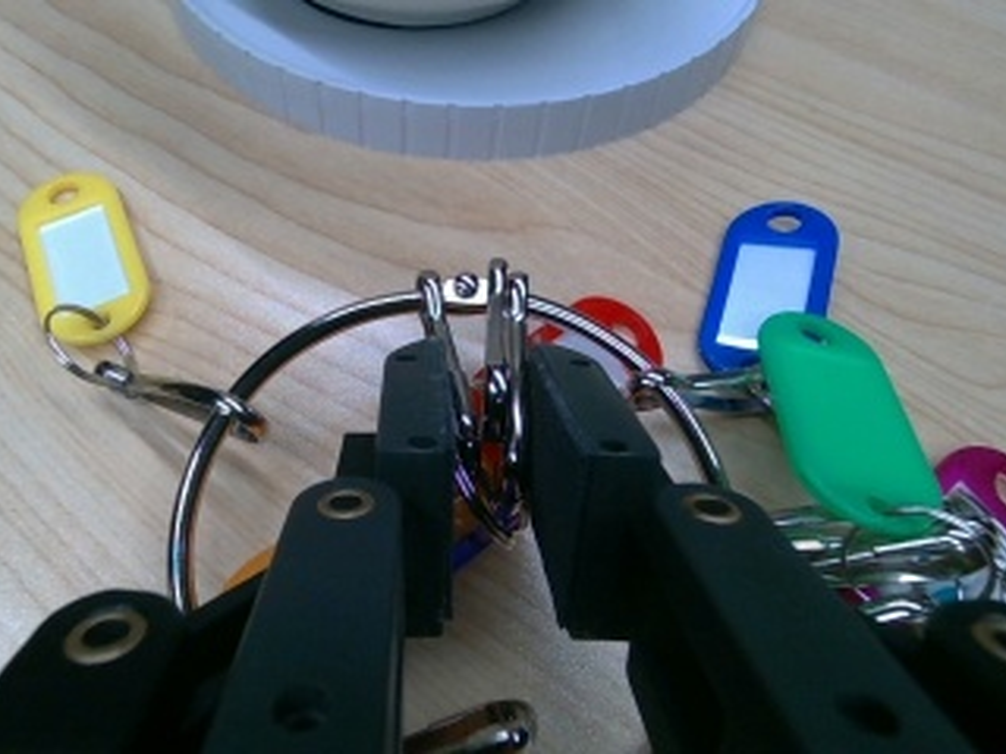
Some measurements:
Q1. I'm about to grab the yellow tag at (77, 237). How wide is it (millimetres)? Roughly is fine. Reply in plain English.
A1. Maybe 21 mm.

Q2. Depth reading at the green tag at (844, 425) (millimetres)? Roughly is fine. Reply in plain English.
A2. About 103 mm from the camera.

